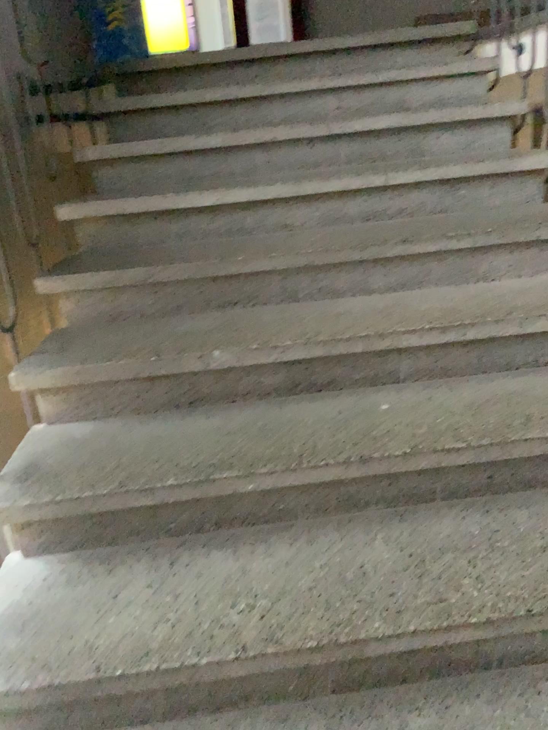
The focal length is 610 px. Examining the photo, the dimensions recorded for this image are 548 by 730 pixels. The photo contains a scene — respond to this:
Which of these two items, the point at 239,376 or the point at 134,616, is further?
the point at 239,376

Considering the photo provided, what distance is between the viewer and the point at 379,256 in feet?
5.73

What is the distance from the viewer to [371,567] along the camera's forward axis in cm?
117

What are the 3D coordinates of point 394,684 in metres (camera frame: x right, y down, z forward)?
(0.22, 0.60, 1.11)

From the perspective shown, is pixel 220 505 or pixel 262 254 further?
pixel 262 254

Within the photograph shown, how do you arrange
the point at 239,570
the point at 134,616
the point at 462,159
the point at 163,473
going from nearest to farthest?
1. the point at 134,616
2. the point at 239,570
3. the point at 163,473
4. the point at 462,159

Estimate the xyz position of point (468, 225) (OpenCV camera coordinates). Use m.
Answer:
(0.61, -0.41, 1.90)

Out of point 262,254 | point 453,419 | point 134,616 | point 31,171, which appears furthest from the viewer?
point 31,171

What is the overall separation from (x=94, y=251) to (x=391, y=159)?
3.42ft

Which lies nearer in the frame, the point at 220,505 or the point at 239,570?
the point at 239,570

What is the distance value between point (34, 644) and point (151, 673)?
23 cm

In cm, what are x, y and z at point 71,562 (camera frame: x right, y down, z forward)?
(-43, 44, 130)

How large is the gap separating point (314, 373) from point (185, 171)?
3.40ft

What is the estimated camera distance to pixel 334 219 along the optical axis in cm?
192

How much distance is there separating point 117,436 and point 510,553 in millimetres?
897

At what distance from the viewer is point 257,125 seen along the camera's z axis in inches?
92.6

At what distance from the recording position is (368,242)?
1794mm

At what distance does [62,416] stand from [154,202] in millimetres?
795

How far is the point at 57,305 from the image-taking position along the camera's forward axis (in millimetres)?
1775

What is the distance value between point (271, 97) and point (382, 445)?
1.70m

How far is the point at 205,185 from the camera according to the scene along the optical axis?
2098 mm

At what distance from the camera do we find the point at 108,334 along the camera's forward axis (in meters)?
1.67

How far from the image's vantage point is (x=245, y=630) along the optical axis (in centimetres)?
106
